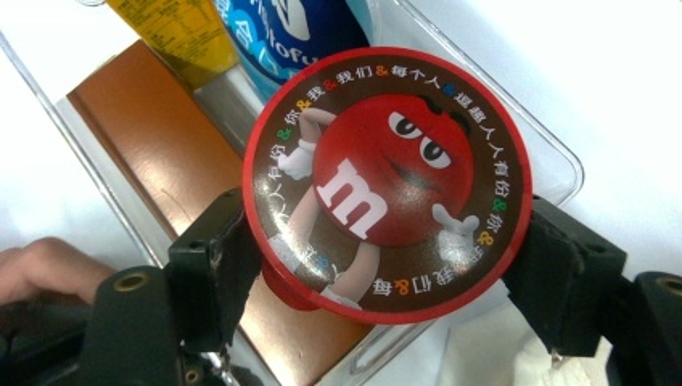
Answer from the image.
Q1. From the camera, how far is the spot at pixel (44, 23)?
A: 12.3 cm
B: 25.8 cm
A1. B

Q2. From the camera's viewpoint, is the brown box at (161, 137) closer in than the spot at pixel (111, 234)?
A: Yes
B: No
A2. A

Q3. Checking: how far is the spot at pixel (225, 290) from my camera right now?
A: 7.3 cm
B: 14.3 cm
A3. A

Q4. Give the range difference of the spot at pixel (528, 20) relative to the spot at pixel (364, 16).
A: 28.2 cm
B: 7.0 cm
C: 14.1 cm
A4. C

